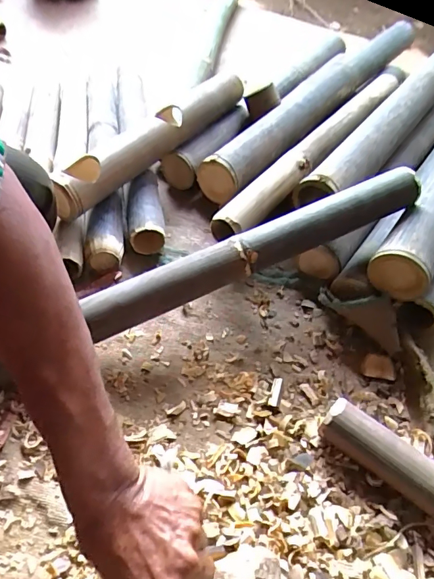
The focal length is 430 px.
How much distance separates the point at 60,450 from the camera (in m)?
0.329

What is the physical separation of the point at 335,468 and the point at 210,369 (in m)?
0.199

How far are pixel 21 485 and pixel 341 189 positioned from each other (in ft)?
1.821

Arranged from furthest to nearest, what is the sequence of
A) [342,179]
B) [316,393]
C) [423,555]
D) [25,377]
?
[342,179] > [316,393] > [423,555] > [25,377]

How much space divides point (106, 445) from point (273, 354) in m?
0.323

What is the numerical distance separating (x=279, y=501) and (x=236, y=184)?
0.438m

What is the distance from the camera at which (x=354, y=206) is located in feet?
1.901

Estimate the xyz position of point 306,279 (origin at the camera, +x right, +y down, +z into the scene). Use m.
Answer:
(0.142, -0.016, 0.689)

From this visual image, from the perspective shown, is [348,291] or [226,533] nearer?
[226,533]

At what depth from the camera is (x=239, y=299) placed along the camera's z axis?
67.4cm

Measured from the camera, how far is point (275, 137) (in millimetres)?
718

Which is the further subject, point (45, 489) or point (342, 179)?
point (342, 179)

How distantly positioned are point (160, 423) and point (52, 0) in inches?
52.86

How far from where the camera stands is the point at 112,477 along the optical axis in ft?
1.089

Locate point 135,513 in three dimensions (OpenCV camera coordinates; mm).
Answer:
(-63, 173, 335)

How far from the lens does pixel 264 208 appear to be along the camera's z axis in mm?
684

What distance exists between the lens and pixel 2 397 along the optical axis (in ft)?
1.791

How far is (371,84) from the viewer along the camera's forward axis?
0.949m

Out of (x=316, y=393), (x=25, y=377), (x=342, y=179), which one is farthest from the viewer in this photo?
(x=342, y=179)

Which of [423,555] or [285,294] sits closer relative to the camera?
[423,555]

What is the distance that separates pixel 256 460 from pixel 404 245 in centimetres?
33.0

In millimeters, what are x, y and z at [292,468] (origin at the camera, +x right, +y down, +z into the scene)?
(90, 212, 516)

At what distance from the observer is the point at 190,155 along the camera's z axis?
78.4 centimetres
